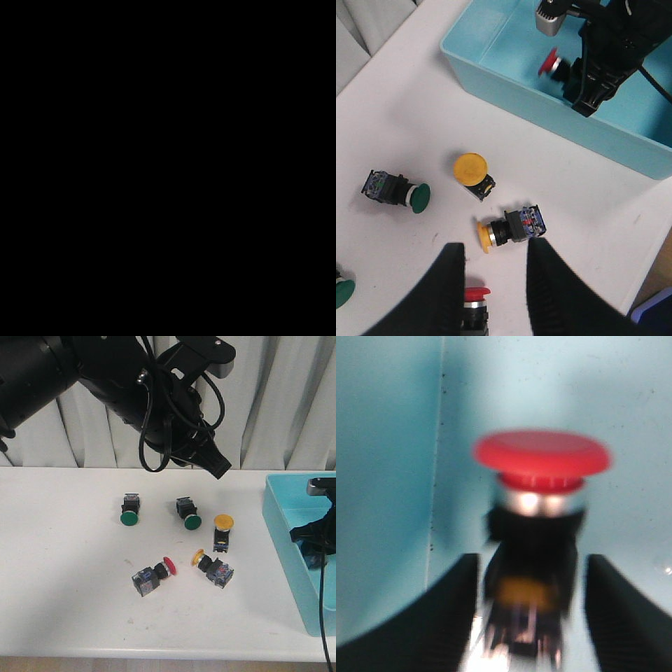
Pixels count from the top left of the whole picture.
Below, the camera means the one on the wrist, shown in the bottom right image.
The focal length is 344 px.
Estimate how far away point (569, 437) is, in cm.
16.1
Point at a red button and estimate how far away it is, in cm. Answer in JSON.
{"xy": [541, 455], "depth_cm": 14.3}
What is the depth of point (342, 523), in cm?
10.5
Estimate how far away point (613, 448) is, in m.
0.171
